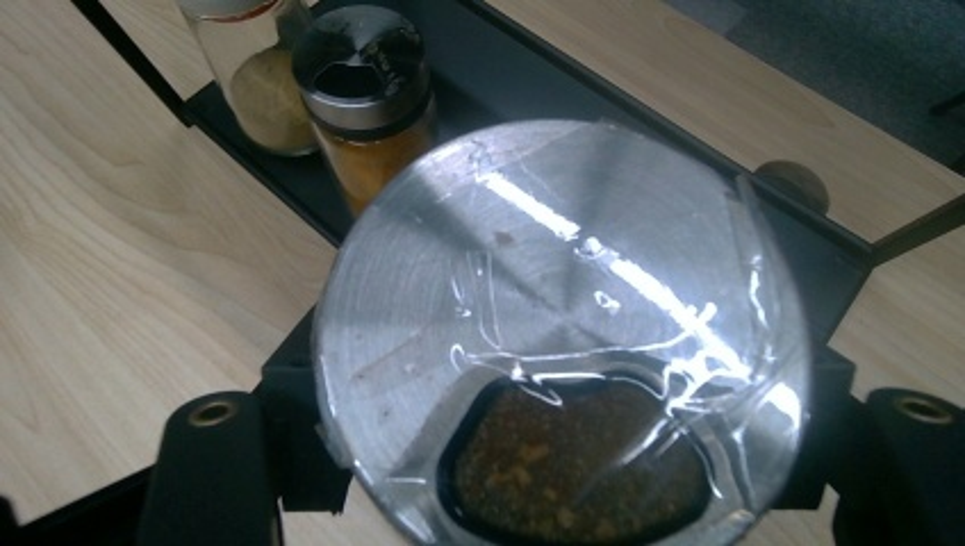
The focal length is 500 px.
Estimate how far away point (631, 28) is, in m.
0.399
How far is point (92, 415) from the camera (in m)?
0.281
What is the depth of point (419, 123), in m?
0.240
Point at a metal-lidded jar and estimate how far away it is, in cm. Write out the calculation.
Location: (360, 67)
Edge pixels: (314, 123), (428, 83)
Apparent size = √((428 − 314)² + (123 − 83)²) = 121 px
True size ≈ 5.6 cm
Depth = focal length × true size / apparent size = 500 × 5.6 / 121 = 23.1 cm
